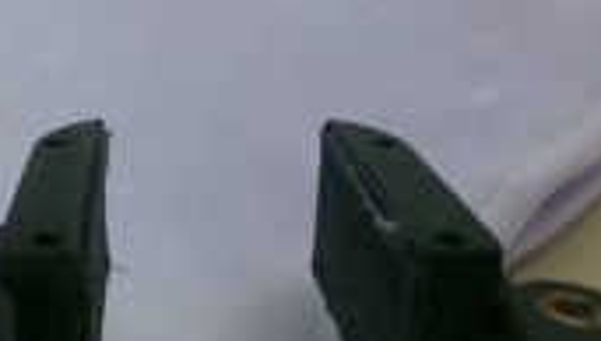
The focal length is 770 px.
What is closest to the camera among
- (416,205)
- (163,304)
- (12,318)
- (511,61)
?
(12,318)

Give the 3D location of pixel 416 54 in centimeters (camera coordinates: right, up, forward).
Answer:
(2.6, 2.7, 18.3)

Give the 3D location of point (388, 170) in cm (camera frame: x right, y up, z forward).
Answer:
(1.0, 0.0, 9.2)

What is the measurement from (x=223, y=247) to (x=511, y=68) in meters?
0.075

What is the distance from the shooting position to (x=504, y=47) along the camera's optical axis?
182mm

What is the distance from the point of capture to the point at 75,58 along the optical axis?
187mm

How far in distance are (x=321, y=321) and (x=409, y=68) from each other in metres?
0.063

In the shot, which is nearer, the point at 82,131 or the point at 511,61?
the point at 82,131

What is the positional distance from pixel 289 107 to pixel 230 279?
44 mm

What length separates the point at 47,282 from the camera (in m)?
0.070

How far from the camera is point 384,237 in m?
0.083

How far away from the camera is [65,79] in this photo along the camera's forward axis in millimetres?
184

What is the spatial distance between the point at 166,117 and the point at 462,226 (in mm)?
109

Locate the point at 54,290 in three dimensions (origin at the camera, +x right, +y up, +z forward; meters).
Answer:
(-0.023, -0.011, 0.070)

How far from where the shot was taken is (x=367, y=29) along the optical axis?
0.187 m

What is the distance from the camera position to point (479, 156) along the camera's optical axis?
16.9 centimetres

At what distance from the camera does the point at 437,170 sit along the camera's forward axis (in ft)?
0.552

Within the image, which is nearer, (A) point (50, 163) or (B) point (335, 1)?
(A) point (50, 163)

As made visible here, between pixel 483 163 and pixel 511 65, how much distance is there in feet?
0.086

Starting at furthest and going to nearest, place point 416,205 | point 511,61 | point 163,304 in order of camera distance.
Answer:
point 511,61, point 163,304, point 416,205

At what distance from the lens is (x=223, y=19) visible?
0.190 meters

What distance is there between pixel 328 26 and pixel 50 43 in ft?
0.231

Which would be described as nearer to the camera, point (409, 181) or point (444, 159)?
point (409, 181)
